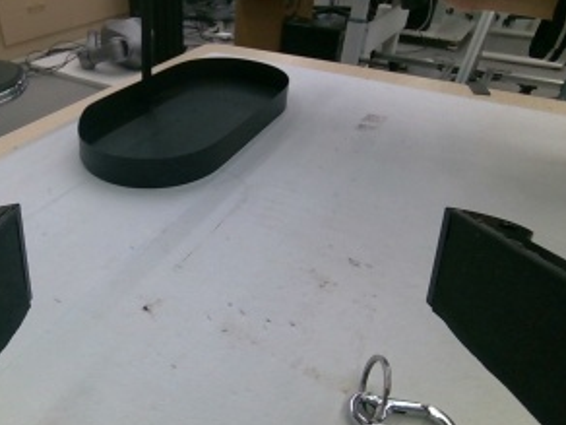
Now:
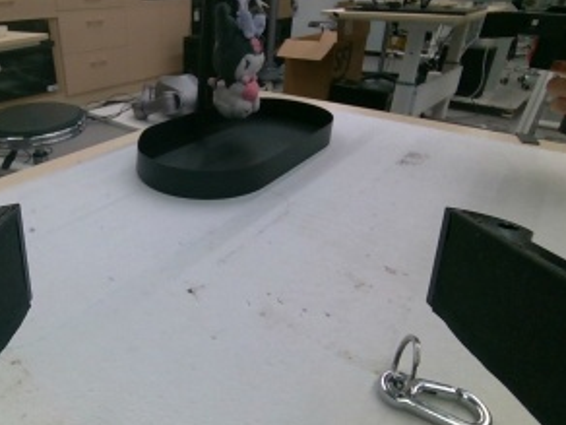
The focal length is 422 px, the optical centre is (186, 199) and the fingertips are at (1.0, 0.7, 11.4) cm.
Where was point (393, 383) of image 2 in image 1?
[362, 405]
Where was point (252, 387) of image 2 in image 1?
[218, 424]
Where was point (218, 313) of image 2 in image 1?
[177, 334]
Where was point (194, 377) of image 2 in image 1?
[155, 419]
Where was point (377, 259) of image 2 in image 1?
[340, 249]
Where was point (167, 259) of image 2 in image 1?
[119, 268]
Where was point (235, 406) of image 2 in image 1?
out of view
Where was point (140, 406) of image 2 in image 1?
out of view
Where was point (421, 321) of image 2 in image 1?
[387, 323]
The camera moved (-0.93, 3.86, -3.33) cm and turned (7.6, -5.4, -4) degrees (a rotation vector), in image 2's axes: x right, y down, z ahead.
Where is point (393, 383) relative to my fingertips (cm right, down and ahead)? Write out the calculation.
Match in image 1: (362, 405)
Lens distortion: small
Corrected for the turn = (362, 405) rotated by (-7.6, 5.4, 4) degrees = (409, 507)
Parallax in y = 507 − 383 = 124 px
Pixels from centre = 507 − 199 = 308 px
Depth = (focal length × move down − pixels from centre × move ahead) / parallax = (422 × 3.86 − 308 × (-3.33)) / 124 = (1628.92 − (-1025.64)) / 124 = 2654.56 / 124 = 21.4 cm
Right of the camera = (x − centre x) × depth / focal length = (393 − 186) × 21.4 / 422 = 10.5 cm
Down from the camera = (y − centre y) × depth / focal length = (383 − 199) × 21.4 / 422 = 9.3 cm
From the fingertips = (right, down, depth) − fingertips = (10.5, 9.3, 21.4) − (1.0, 0.7, 11.4) = (9.5, 8.6, 10.0) cm
Between the fingers? no
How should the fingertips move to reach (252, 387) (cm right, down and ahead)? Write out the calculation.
Match in image 1: (218, 424)
Lens distortion: small
Corrected for the turn = (218, 424) rotated by (-7.6, 5.4, 4) degrees = (244, 508)
Parallax in y = 508 − 387 = 121 px
Pixels from centre = 508 − 199 = 309 px
Depth = (focal length × move down − pixels from centre × move ahead) / parallax = (422 × 3.86 − 309 × (-3.33)) / 121 = (1628.92 − (-1028.97)) / 121 = 2657.89 / 121 = 22.0 cm
Right of the camera = (x − centre x) × depth / focal length = (252 − 186) × 22.0 / 422 = 3.4 cm
Down from the camera = (y − centre y) × depth / focal length = (387 − 199) × 22.0 / 422 = 9.8 cm
From the fingertips = (right, down, depth) − fingertips = (3.4, 9.8, 22.0) − (1.0, 0.7, 11.4) = (2.4, 9.1, 10.6) cm
Between the fingers? no
